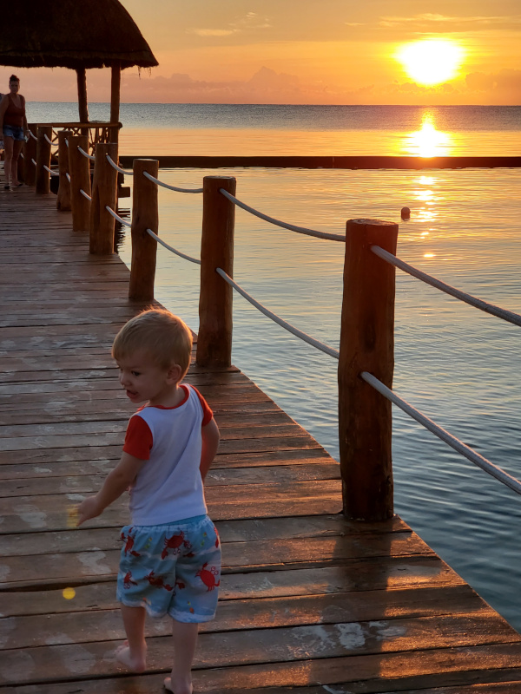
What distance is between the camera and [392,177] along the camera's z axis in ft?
111

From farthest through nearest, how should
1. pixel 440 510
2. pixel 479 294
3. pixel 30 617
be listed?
pixel 479 294 > pixel 440 510 > pixel 30 617

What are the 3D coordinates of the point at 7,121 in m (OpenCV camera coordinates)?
(-3.83, -3.42, 13.07)

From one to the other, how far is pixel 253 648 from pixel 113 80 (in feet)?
57.9

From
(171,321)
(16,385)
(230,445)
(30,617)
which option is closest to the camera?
(171,321)

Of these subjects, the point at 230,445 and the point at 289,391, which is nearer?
the point at 230,445

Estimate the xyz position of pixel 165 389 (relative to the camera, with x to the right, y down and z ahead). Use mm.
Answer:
(-218, 97, 1986)

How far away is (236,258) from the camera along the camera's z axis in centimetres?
1797

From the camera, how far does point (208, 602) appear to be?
2.04 meters

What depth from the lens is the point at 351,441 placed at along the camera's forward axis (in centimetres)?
300

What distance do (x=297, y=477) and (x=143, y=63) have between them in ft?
55.7

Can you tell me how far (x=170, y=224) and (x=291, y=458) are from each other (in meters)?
19.2

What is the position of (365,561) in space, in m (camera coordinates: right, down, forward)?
(0.32, 0.67, 2.68)

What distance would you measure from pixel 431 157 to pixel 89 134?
22247mm

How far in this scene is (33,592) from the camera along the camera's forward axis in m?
2.48

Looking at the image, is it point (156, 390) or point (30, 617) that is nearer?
point (156, 390)

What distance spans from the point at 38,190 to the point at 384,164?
25.0 meters

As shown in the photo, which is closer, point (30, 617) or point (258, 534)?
point (30, 617)

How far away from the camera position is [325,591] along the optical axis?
2514 millimetres

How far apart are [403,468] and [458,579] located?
4.87 meters

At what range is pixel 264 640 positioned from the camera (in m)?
2.27

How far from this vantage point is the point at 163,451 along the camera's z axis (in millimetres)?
1991

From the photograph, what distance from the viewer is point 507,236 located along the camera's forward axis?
21.2 meters
